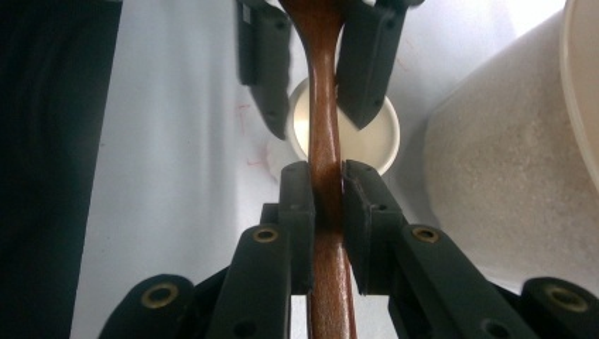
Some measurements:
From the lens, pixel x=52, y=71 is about 26.4 cm away.
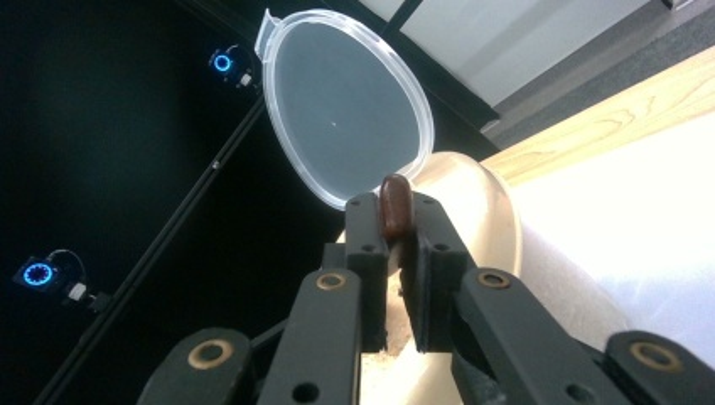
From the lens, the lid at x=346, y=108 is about 23.7 cm away.
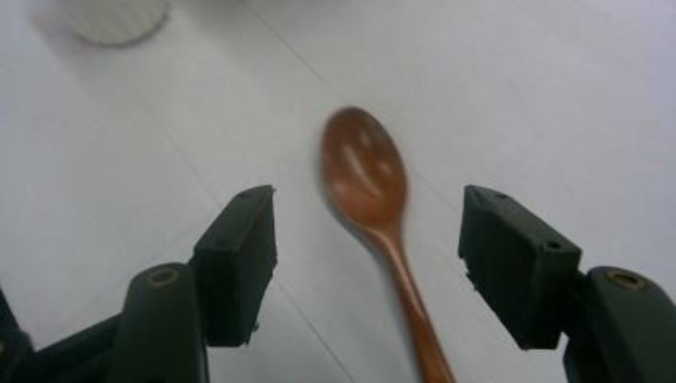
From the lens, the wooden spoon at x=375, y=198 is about 17.8 cm away.
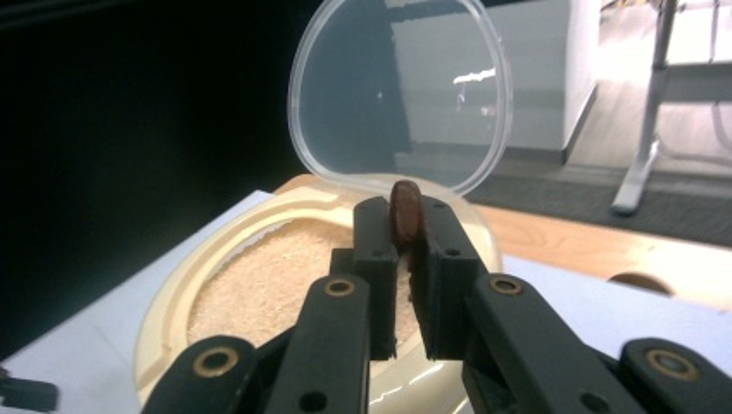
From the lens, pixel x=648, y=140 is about 149.9 cm away.
